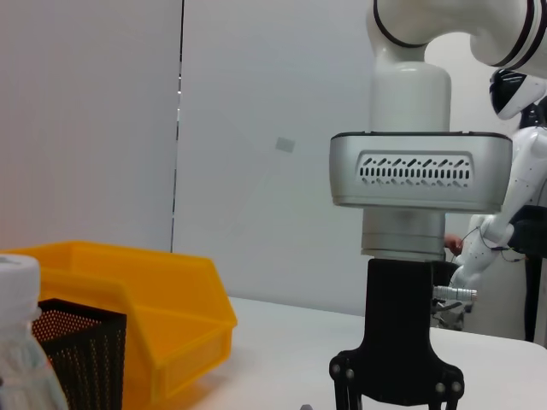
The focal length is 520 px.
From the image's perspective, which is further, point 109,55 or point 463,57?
point 463,57

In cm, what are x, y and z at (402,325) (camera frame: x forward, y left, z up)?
(31.5, -8.1, -7.2)

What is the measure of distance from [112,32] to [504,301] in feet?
6.98

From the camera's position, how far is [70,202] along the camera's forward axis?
67.2 cm

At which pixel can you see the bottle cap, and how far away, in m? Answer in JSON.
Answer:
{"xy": [13, 283], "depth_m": 0.164}

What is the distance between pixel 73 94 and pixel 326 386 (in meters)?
0.46

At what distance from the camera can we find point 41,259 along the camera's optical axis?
0.55 metres

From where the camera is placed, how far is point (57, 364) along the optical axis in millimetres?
304

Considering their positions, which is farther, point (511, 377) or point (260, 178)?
point (260, 178)

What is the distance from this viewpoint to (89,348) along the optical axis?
0.33m

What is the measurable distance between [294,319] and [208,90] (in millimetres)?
398

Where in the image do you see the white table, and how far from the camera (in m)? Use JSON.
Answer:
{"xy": [282, 342], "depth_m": 0.656}

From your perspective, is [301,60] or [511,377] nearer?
[511,377]

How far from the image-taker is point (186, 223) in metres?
0.90

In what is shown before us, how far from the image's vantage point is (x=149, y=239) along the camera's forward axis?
848mm

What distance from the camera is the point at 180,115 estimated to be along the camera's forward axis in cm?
88.5

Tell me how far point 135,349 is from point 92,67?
0.43m

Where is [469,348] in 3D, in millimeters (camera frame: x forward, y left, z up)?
(679, -261, -183)

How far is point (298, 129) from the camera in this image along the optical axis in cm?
83.0
